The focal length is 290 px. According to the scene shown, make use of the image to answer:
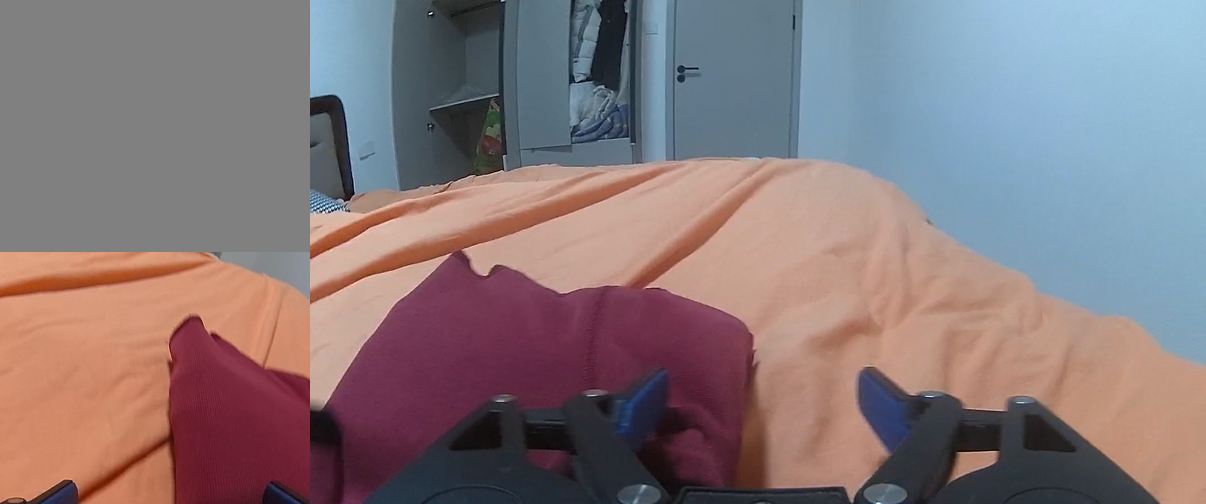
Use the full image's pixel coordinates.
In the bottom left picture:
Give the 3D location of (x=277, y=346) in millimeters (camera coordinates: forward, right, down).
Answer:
(403, 178, -50)

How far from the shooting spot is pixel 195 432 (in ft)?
0.615

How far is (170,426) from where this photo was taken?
0.225 metres

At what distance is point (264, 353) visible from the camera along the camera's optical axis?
0.364m

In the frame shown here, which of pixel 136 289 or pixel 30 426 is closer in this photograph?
pixel 30 426

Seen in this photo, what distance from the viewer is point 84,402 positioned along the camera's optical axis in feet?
0.736

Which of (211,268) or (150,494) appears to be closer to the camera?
(150,494)

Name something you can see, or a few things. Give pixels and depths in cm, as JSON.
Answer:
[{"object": "orange-sheeted bed", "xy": [10, 336], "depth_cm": 25.8}]

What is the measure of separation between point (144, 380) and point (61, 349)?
0.271ft

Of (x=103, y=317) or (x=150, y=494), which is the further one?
(x=103, y=317)

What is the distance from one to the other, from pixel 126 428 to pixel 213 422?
0.212 ft

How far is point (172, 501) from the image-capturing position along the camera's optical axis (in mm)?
184

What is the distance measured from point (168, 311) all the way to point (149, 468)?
9.78 inches

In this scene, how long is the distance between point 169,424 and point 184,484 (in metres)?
0.062

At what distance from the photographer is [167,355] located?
29.5 centimetres

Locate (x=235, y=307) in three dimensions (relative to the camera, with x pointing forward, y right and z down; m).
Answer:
(0.479, 0.136, -0.121)

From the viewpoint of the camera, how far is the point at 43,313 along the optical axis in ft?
0.980

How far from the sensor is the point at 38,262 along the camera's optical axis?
0.406 metres
